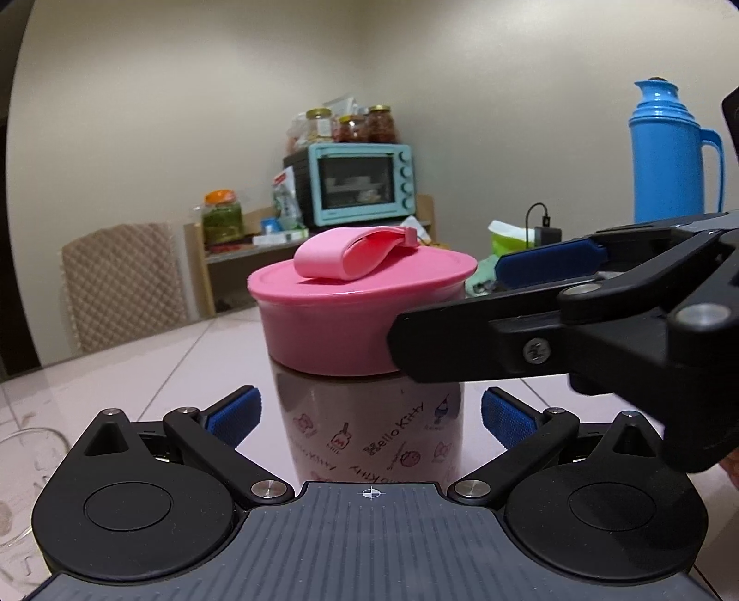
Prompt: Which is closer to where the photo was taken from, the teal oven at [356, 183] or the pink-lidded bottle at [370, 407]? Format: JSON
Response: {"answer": "pink-lidded bottle"}

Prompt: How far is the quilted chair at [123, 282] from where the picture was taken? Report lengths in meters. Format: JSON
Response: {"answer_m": 0.903}

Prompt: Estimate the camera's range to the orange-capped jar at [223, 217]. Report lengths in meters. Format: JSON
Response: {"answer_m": 1.068}

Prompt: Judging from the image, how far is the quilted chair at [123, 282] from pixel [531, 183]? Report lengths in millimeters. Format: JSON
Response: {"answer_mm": 1320}

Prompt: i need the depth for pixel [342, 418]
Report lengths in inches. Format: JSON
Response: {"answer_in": 4.4}

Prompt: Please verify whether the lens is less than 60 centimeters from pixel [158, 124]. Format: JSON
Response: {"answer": false}

